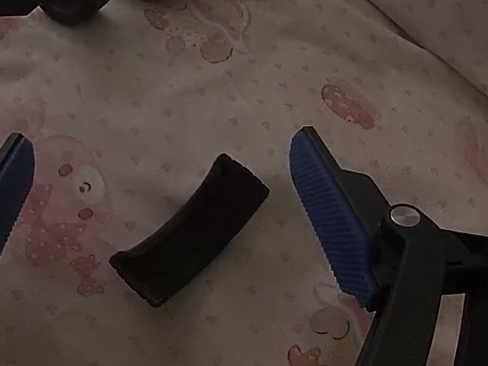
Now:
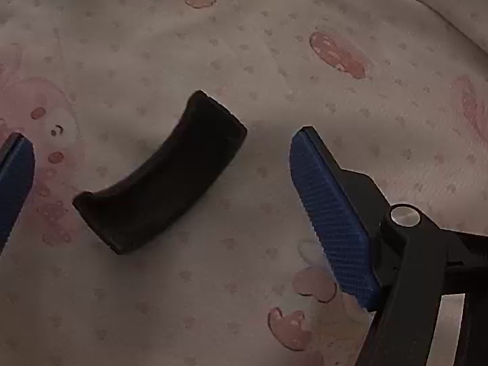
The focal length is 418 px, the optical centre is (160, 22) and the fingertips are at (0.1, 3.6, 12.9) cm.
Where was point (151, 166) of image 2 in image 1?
[178, 221]
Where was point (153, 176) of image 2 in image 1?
[179, 230]
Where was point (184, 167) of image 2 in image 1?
[209, 221]
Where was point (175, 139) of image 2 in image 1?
[199, 196]
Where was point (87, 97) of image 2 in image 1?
[112, 154]
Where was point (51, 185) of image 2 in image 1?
[83, 240]
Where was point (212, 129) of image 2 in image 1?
[236, 188]
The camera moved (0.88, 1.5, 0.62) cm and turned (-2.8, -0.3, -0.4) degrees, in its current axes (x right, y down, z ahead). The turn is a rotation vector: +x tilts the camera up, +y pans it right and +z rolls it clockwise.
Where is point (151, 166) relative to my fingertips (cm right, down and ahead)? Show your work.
In image 1: (178, 221)
Lens distortion: too large to triangulate
Depth by eye ≈ 12.0 cm
Right of the camera ≈ -0.3 cm
Down from the camera ≈ 4.3 cm
Offset = (right, down, depth) - fingertips = (-0.3, 4.3, 12.0) - (0.1, 3.6, 12.9) = (-0.4, 0.7, -0.9) cm
Between the fingers? yes
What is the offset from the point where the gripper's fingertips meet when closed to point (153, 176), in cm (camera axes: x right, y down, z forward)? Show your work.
In image 1: (179, 230)
Lens distortion: too large to triangulate
Depth by eye ≈ 11.8 cm
Right of the camera ≈ -0.2 cm
Down from the camera ≈ 4.5 cm
Offset = (right, down, depth) - fingertips = (-0.2, 4.5, 11.8) - (0.1, 3.6, 12.9) = (-0.3, 0.9, -1.1) cm
Between the fingers? yes
